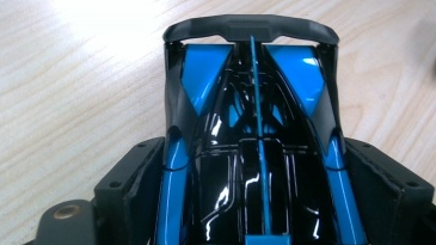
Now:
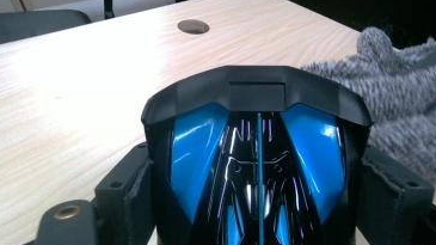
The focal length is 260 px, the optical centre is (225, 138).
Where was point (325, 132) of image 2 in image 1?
moved
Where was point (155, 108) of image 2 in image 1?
moved
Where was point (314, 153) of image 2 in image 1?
moved
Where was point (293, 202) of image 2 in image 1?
moved
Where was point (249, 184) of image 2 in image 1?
moved
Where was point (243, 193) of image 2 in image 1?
moved
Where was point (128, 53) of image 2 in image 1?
out of view
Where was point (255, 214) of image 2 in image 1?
moved
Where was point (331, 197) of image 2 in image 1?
moved
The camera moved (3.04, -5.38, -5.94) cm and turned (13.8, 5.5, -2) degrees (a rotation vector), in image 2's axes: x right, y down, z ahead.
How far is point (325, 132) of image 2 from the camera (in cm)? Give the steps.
In image 1: it moved, so can't triangulate
Estimated depth ≈ 7.6 cm
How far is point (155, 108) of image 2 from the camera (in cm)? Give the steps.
In image 1: it moved, so can't triangulate
Estimated depth ≈ 8.0 cm
